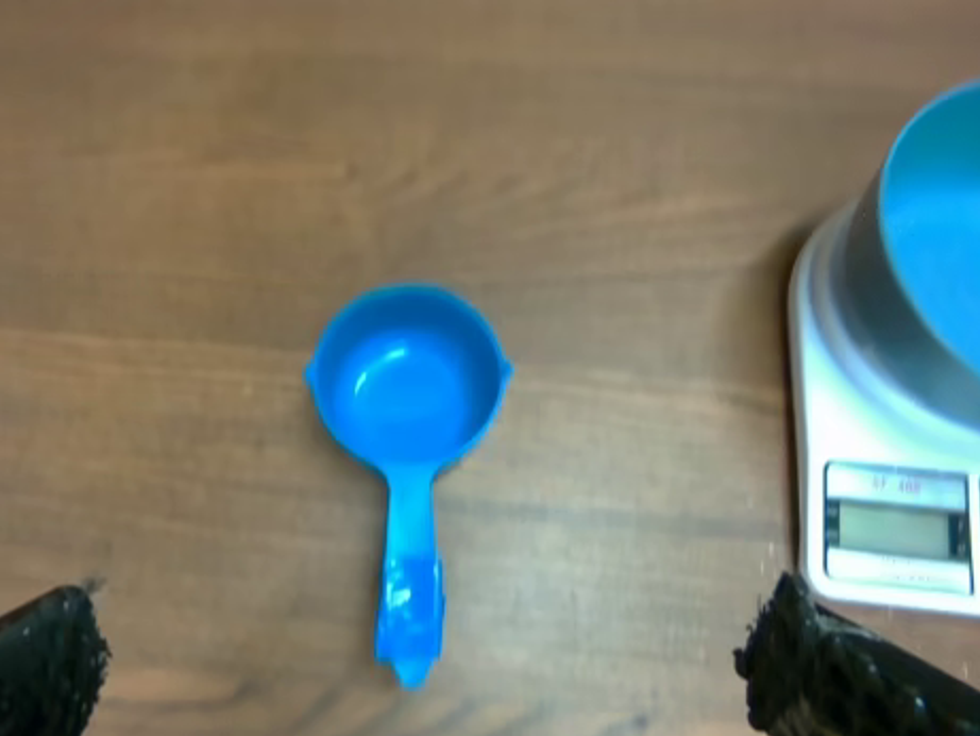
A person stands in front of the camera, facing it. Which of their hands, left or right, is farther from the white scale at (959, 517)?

right

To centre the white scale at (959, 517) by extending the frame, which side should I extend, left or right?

right

